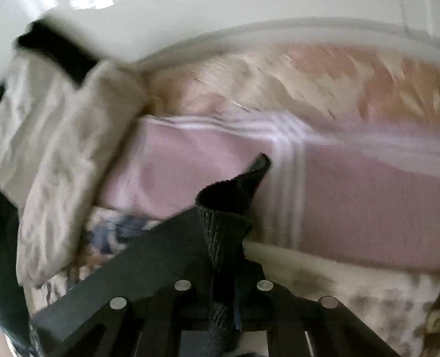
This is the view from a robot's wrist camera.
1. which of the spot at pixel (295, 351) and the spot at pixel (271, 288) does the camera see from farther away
the spot at pixel (271, 288)
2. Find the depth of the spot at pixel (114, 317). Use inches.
approx. 2.2 inches
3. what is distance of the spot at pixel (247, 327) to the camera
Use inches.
approx. 2.4 inches
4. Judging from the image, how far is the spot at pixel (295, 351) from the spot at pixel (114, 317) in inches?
approx. 2.5 inches
